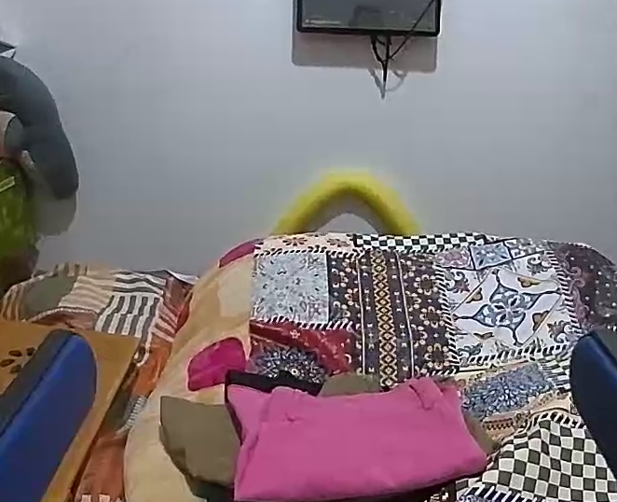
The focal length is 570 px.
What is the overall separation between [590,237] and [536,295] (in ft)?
3.47

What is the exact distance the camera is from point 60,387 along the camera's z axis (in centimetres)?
10.2

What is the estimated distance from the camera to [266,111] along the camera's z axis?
5.327 feet

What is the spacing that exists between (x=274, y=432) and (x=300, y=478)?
0.235 feet

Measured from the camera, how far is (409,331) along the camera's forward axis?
863 mm

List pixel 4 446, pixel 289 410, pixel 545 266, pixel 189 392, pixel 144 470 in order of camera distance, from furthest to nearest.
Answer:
pixel 545 266
pixel 189 392
pixel 289 410
pixel 144 470
pixel 4 446

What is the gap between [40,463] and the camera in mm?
92

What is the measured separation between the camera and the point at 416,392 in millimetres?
652

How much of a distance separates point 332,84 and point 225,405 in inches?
45.15

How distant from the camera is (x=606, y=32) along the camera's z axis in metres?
1.50

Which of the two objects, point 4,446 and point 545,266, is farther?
point 545,266

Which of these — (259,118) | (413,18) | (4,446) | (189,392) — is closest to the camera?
(4,446)

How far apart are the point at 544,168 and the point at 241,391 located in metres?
1.36

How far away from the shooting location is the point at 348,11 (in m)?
1.44

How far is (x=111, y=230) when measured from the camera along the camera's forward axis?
176.3 centimetres

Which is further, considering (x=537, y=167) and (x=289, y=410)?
(x=537, y=167)

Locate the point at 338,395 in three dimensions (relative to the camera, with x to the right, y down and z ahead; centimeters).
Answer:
(3.7, 18.1, 70.2)

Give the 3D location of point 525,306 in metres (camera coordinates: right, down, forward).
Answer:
(0.340, 0.094, 0.862)

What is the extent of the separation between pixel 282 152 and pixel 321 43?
1.107 feet

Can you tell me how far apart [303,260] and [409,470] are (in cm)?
47.1

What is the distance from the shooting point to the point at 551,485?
49.5 centimetres

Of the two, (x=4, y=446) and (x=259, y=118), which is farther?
(x=259, y=118)

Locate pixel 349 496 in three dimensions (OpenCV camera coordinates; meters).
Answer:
(0.037, 0.244, 0.529)
